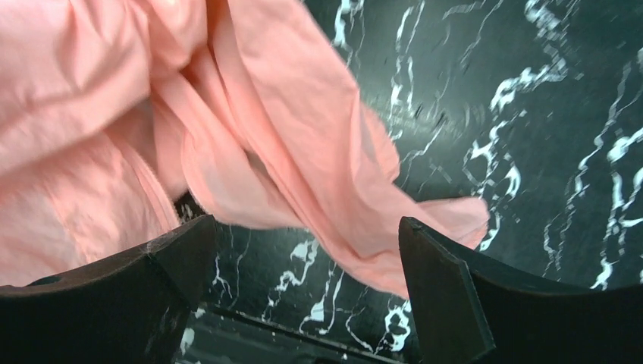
- the fabric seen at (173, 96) L/R of the jaws: left
